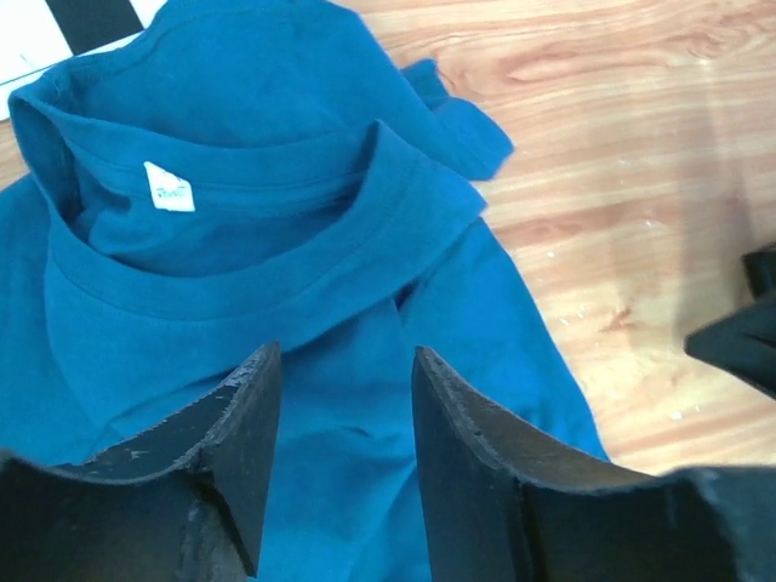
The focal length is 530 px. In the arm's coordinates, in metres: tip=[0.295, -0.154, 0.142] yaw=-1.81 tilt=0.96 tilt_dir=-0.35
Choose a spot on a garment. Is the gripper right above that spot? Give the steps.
Garment: at (68, 314)
Going straight down, the gripper lands at: (316, 346)
Error right in the picture ≈ -0.103 m
Error up in the picture ≈ 0.012 m
Picture right, in the arm's axes = (cos(yaw), sin(yaw)) = (cos(-1.81), sin(-1.81)) = (-0.237, -0.972)
Picture up, in the arm's axes = (-sin(yaw), cos(yaw)) = (0.972, -0.237)
Move = error right × picture right + error up × picture up = -0.103 × (-0.237, -0.972) + 0.012 × (0.972, -0.237) = (0.036, 0.097) m
Target = tip + move = (0.295, -0.154) + (0.036, 0.097) = (0.331, -0.057) m
Length of the move = √(0.036² + 0.097²) = 0.103 m
Lined up (within 0.02 m)? 0.103 ≥ 0.02, so no
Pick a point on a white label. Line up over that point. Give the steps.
White label: at (169, 188)
Going straight down, the gripper lands at: (316, 346)
Error right in the picture ≈ -0.060 m
Error up in the picture ≈ 0.060 m
Picture right, in the arm's axes = (cos(yaw), sin(yaw)) = (cos(-1.81), sin(-1.81)) = (-0.237, -0.972)
Picture up, in the arm's axes = (-sin(yaw), cos(yaw)) = (0.972, -0.237)
Move = error right × picture right + error up × picture up = -0.060 × (-0.237, -0.972) + 0.060 × (0.972, -0.237) = (0.073, 0.044) m
Target = tip + move = (0.295, -0.154) + (0.073, 0.044) = (0.368, -0.110) m
Length of the move = √(0.073² + 0.044²) = 0.085 m
Lined up to begin with (within 0.02 m)? 0.085 ≥ 0.02, so no
